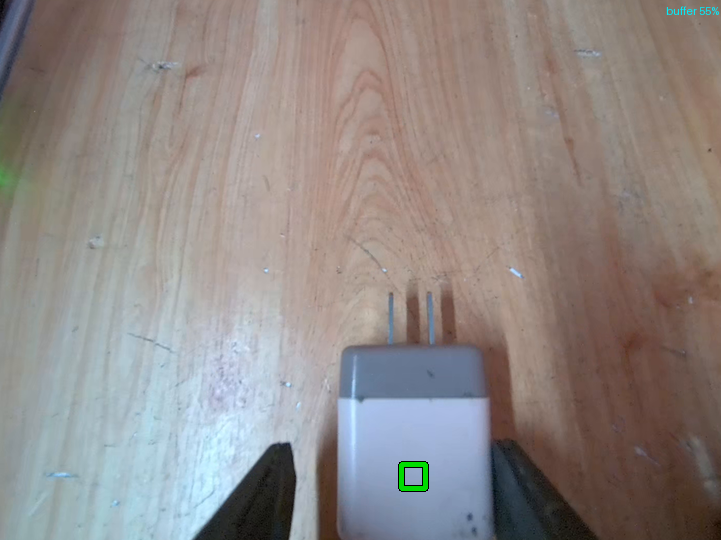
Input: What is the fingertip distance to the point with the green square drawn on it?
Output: 0.4 in
